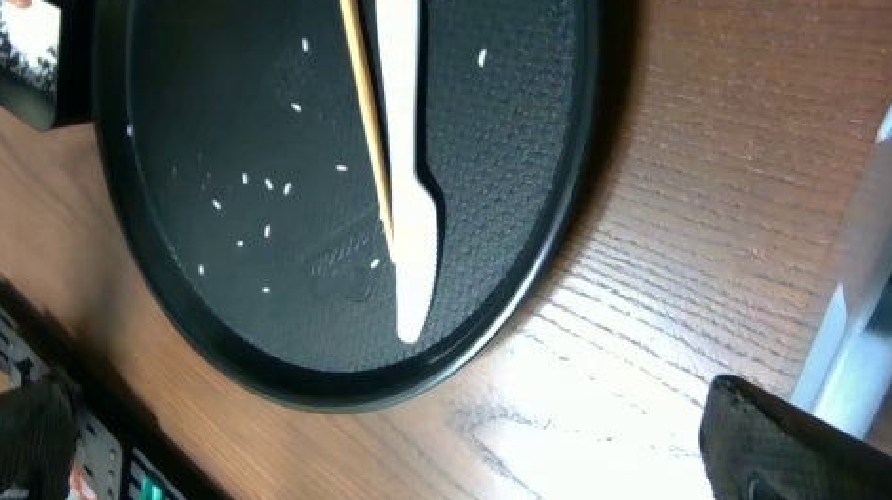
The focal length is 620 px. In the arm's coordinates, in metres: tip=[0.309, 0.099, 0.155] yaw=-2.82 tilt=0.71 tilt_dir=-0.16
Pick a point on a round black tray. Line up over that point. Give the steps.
Round black tray: at (231, 134)
Spot straight below the gripper: (666, 260)
Error right in the picture ~ -0.248 m
Error up in the picture ~ 0.045 m
Picture right, in the arm's axes = (cos(yaw), sin(yaw)) = (cos(-2.82), sin(-2.82)) = (-0.949, -0.316)
Picture up, in the arm's axes = (-sin(yaw), cos(yaw)) = (0.316, -0.949)
Move = error right * picture right + error up * picture up = -0.248 * (-0.949, -0.316) + 0.045 * (0.316, -0.949) = (0.250, 0.036) m
Target = tip + move = (0.309, 0.099) + (0.250, 0.036) = (0.559, 0.135) m
Distance to move = sqrt(0.250**2 + 0.036**2) = 0.253 m
Lined up before the move (within 0.02 m)? 0.253 >= 0.02, so no
